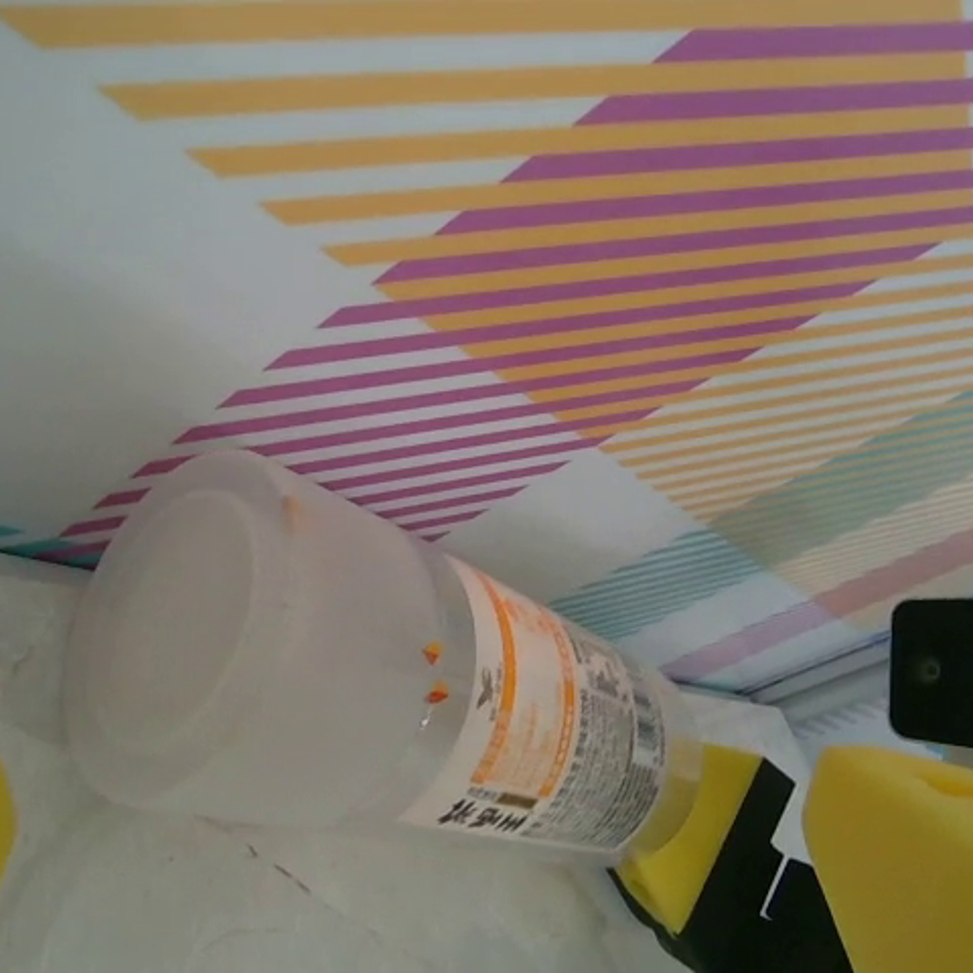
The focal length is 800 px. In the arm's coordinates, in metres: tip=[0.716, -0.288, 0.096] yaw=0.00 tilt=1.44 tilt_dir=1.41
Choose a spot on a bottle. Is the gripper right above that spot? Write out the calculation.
Bottle: at (554, 740)
Going straight down, the gripper lands at: (76, 941)
Gap right in the image: about 0.055 m
Gap up in the image: about 0.039 m
Image right, in the arm's axes = (cos(yaw), sin(yaw)) = (cos(0.00), sin(0.00)) = (1.000, 0.000)
Image up, in the arm's axes = (-sin(yaw), cos(yaw)) = (0.000, 1.000)
Move = gap right * image right + gap up * image up = 0.055 * (1.000, 0.000) + 0.039 * (0.000, 1.000) = (0.055, 0.039) m
New position = tip + move = (0.716, -0.288) + (0.055, 0.039) = (0.771, -0.249) m
Distance to move = sqrt(0.055^2 + 0.039^2) = 0.067 m
Lined up (within 0.02 m)? 0.067 >= 0.02, so no
